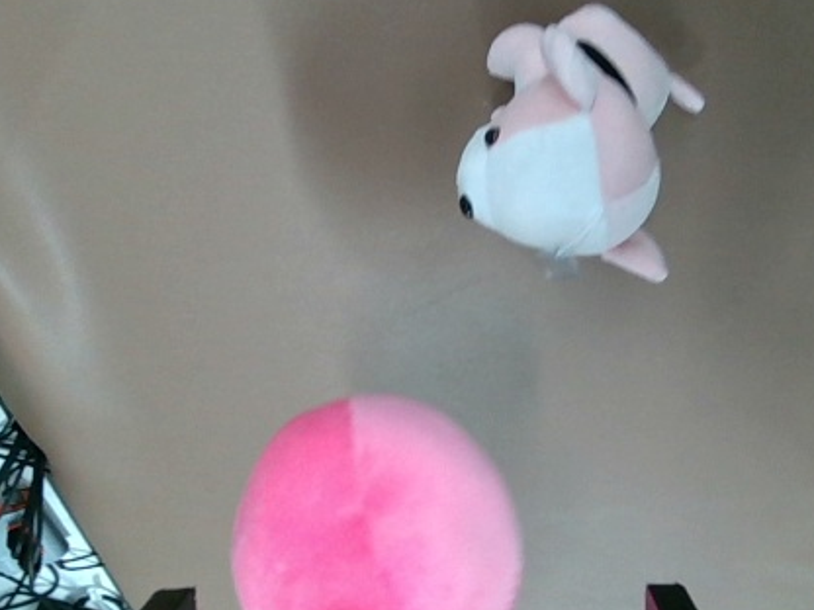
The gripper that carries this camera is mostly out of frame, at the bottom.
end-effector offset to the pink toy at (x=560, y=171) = right: 6 cm, up: 11 cm, forward: 26 cm
